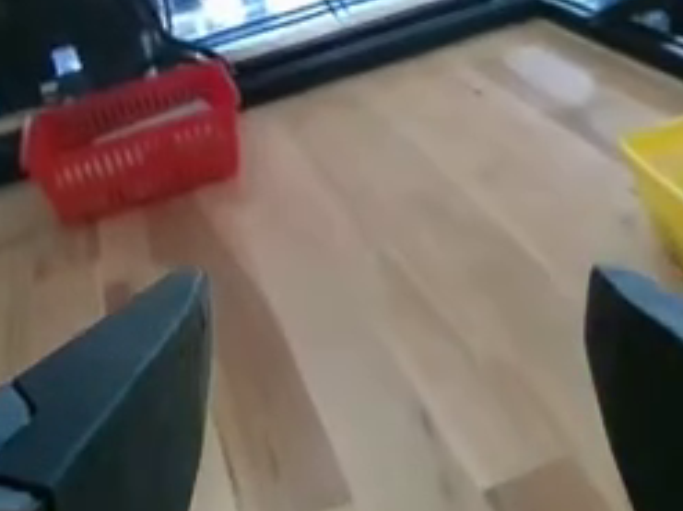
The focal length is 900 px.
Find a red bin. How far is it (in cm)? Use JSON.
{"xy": [134, 150], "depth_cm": 61.5}
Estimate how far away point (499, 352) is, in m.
0.407
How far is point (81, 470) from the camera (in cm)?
6.4
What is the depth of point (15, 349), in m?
0.499
